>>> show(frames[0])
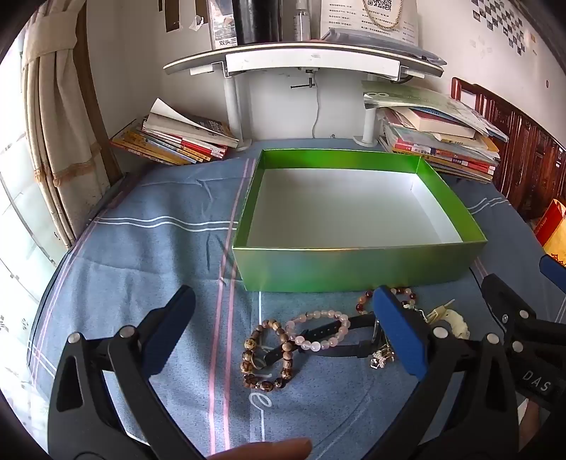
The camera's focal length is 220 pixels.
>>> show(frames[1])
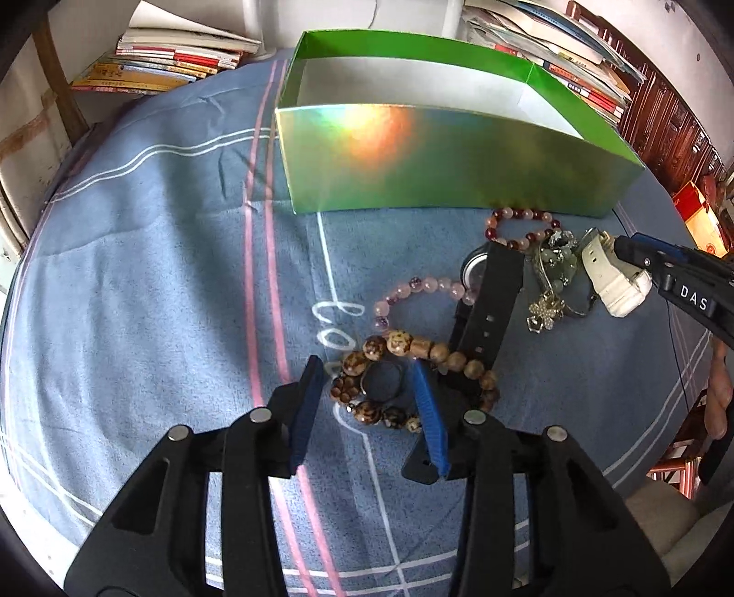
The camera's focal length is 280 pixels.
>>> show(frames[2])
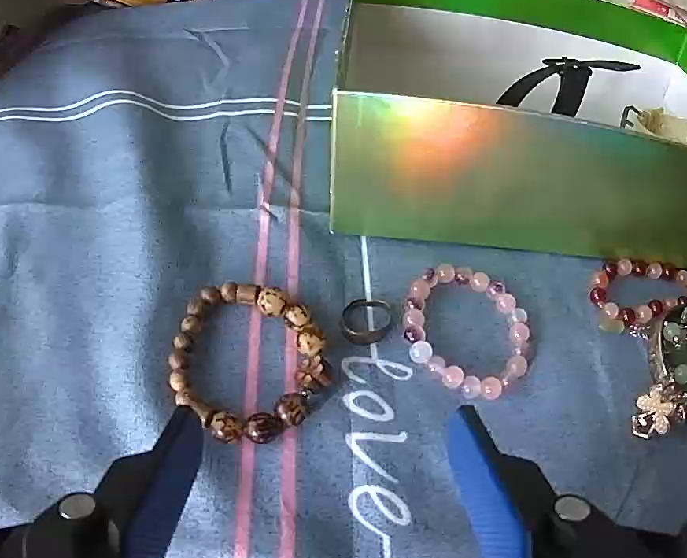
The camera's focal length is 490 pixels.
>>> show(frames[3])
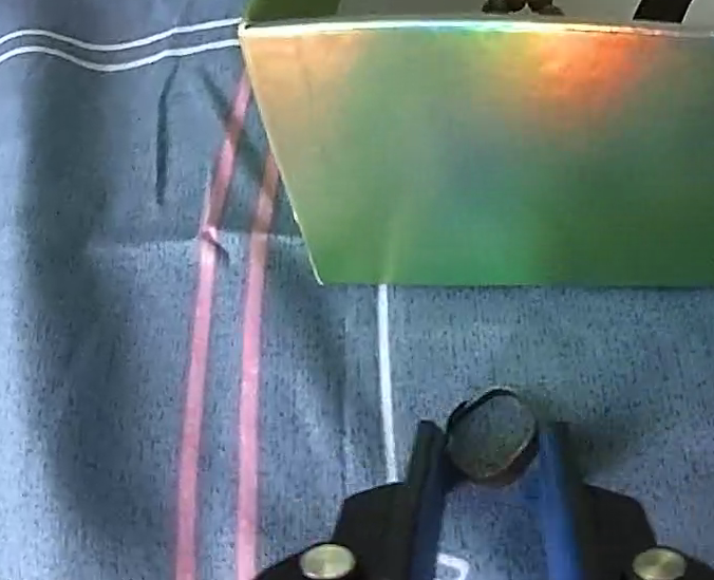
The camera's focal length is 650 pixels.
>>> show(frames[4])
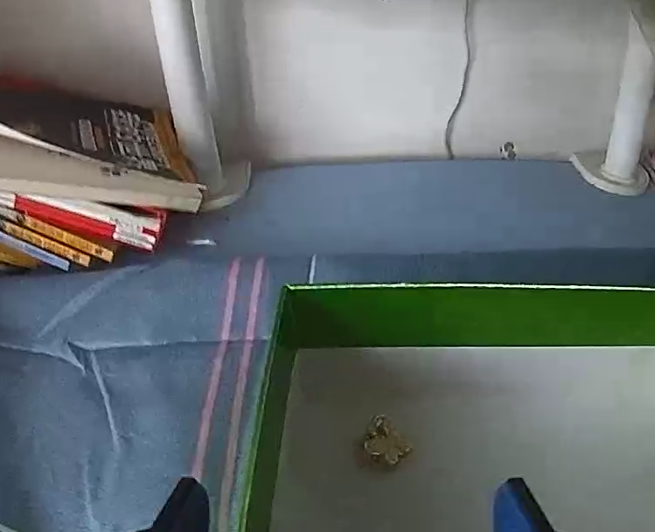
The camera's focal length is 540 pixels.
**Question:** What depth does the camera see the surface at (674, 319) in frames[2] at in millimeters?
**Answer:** 185 mm or so.

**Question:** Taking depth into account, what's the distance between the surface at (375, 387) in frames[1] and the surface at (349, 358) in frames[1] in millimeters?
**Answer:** The distance is about 19 mm.

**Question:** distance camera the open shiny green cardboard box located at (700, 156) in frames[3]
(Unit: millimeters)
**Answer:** Depth: 103 mm.

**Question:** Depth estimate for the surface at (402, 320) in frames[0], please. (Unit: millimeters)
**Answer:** 73 mm from the camera.

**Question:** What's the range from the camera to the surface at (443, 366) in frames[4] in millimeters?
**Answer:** The surface at (443, 366) in frames[4] sits about 229 mm away.

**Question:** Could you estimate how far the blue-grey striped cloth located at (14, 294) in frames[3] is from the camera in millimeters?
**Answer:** Roughly 168 mm from the viewpoint.

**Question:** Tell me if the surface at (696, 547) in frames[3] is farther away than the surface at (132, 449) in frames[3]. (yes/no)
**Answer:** no

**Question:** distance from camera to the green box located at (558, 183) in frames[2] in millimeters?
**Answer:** 180 mm from the camera.

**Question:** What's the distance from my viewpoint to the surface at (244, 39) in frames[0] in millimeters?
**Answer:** Close to 234 mm.

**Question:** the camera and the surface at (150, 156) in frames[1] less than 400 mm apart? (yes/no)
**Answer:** yes

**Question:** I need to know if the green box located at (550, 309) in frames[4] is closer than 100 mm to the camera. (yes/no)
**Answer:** no

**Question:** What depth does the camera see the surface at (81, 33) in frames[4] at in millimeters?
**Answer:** Maybe 399 mm.

